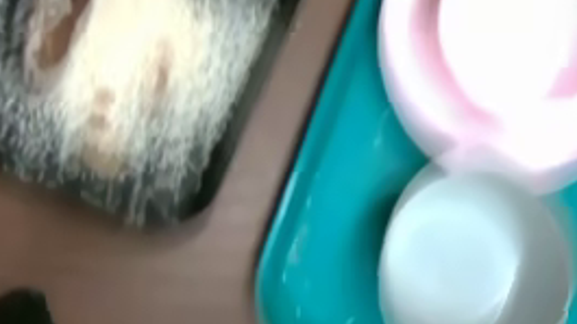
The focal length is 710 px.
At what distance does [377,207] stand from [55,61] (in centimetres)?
20.1

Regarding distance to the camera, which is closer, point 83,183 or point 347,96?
point 83,183

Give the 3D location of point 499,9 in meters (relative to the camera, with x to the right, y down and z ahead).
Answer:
(0.130, -0.094, 0.418)

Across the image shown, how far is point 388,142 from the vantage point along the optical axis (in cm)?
44.1

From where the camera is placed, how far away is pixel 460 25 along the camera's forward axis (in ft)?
1.345

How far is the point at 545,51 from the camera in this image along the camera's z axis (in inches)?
16.55

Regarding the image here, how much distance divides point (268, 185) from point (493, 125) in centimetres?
14.0

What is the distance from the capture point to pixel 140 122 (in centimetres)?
41.3

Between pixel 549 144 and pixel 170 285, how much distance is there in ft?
0.813

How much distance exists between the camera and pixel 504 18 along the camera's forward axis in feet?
1.371

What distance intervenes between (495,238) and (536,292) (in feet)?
0.134

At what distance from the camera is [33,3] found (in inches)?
16.11

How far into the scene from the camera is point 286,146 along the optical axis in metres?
0.431

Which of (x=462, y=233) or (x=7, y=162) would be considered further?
(x=462, y=233)

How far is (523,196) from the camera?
41.4 cm

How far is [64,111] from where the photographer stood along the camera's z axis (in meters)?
0.406

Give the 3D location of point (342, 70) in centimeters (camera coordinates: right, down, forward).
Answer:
(3.4, -5.6, 43.3)

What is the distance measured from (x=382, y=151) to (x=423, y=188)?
0.120ft

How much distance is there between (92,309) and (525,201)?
24.9 centimetres

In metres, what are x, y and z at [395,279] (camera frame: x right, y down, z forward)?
(0.064, 0.069, 0.426)
